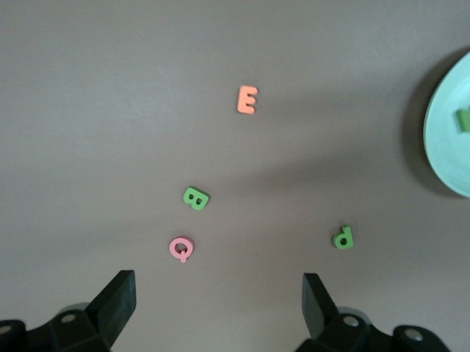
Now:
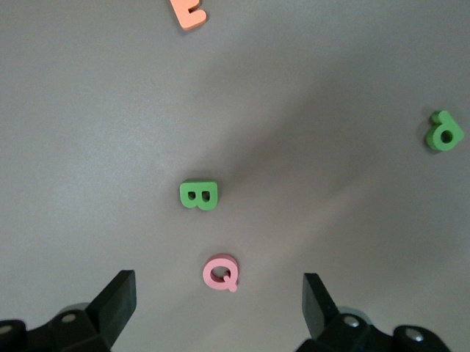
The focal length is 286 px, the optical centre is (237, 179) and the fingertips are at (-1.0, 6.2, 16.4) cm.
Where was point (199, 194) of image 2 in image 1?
[196, 198]
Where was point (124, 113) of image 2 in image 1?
[180, 134]
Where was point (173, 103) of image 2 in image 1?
[210, 143]
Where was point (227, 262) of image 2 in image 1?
[188, 244]
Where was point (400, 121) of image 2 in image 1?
[325, 219]
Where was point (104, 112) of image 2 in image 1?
[169, 127]
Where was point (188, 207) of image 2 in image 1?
[185, 201]
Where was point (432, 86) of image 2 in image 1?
[350, 211]
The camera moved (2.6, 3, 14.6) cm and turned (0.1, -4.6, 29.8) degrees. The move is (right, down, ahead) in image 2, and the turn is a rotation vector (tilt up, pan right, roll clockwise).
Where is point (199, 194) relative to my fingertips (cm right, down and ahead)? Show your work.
In image 1: (196, 198)
Lens distortion: small
Without the rotation = (196, 198) rotated by (-0.1, 4.6, -29.8) degrees = (233, 210)
Parallax in x = 233 - 199 = 34 px
Pixels from centre = 233 - 237 = -4 px
Depth = (focal length * move right - pixels from centre * move ahead) / parallax = (286 * 2.6 - (-4) * 14.6) / 34 = (743.6 - (-58.4)) / 34 = 802 / 34 = 23.6 cm
Right of the camera = (x - centre x) * depth / focal length = (199 - 237) * 23.6 / 286 = -3.1 cm
Down from the camera = (y - centre y) * depth / focal length = (194 - 179) * 23.6 / 286 = 1.2 cm
From the fingertips = (right, down, depth) - fingertips = (-3.1, 1.2, 23.6) - (-1.0, 6.2, 16.4) = (-2.1, -5.0, 7.2) cm
Between the fingers? no
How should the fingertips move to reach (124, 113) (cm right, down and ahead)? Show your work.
In image 1: (180, 134)
Lens distortion: small
Without the rotation = (180, 134) rotated by (-0.1, 4.6, -29.8) degrees = (188, 163)
Parallax in x = 188 - 124 = 64 px
Pixels from centre = 188 - 237 = -49 px
Depth = (focal length * move right - pixels from centre * move ahead) / parallax = (286 * 2.6 - (-49) * 14.6) / 64 = (743.6 - (-715.4)) / 64 = 1459 / 64 = 22.8 cm
Right of the camera = (x - centre x) * depth / focal length = (124 - 237) * 22.8 / 286 = -9.0 cm
Down from the camera = (y - centre y) * depth / focal length = (113 - 179) * 22.8 / 286 = -5.3 cm
From the fingertips = (right, down, depth) - fingertips = (-9.0, -5.3, 22.8) - (-1.0, 6.2, 16.4) = (-8.0, -11.5, 6.4) cm
Between the fingers? no
